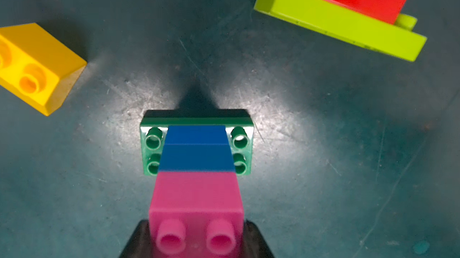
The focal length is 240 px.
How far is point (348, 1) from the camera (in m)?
0.08
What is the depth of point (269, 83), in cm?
12.0
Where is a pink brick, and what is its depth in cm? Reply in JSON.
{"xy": [195, 210], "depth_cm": 7.9}
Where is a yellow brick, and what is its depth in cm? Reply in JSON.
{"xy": [24, 58], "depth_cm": 9.3}
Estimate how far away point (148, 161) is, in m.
0.12
